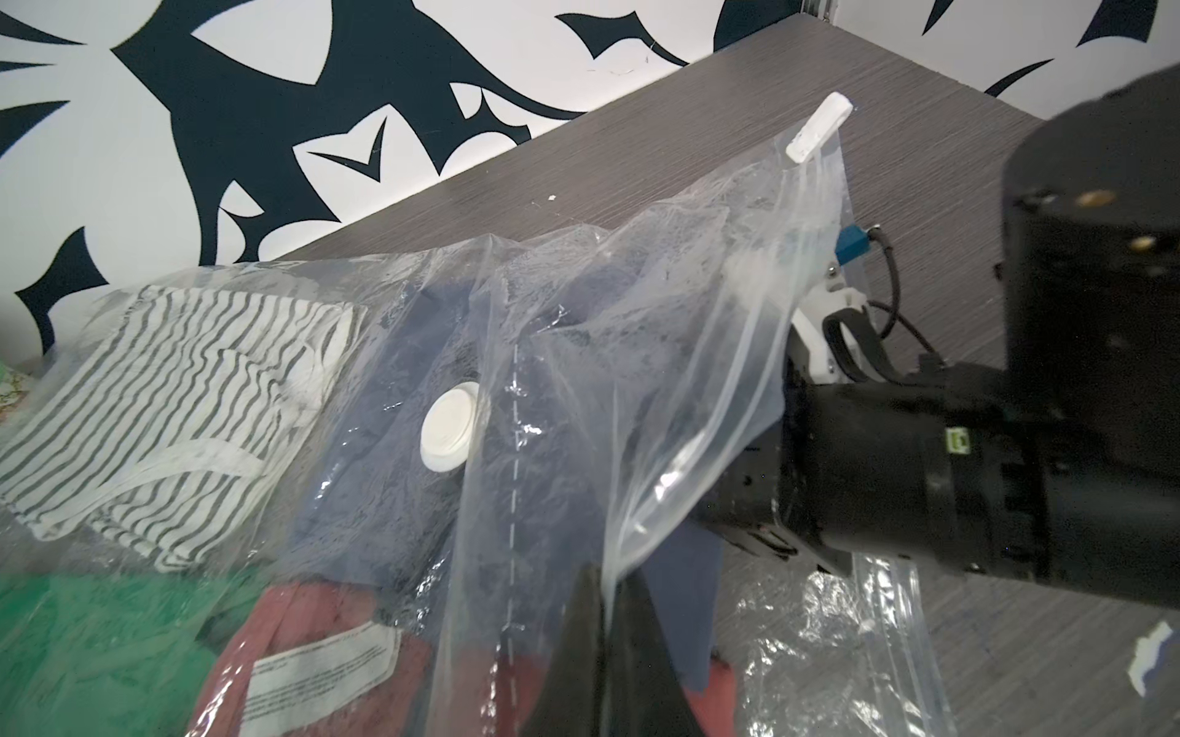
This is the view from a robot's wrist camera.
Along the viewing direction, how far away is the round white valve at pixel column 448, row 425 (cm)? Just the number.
24.5
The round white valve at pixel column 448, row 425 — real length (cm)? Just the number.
4.8
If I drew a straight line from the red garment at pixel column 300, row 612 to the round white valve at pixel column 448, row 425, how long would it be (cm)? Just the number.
12.2
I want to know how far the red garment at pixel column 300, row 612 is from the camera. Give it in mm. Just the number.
227
